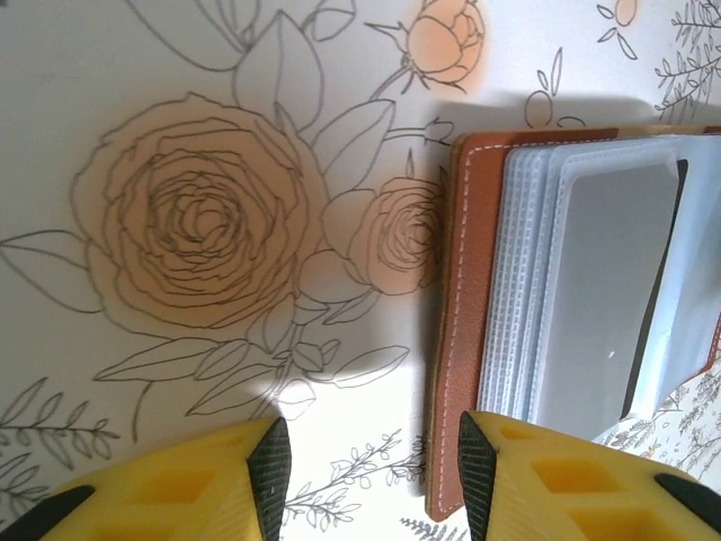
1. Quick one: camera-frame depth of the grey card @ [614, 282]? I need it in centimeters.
It's 12 cm away.
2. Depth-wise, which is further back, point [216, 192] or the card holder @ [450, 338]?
The card holder @ [450, 338] is deeper.
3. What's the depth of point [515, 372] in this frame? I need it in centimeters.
Around 11 cm.
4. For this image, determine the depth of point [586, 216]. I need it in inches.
The camera is 4 in from point [586, 216].
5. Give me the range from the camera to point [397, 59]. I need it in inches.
Estimated at 3 in.
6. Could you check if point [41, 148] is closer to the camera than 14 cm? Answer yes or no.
Yes.
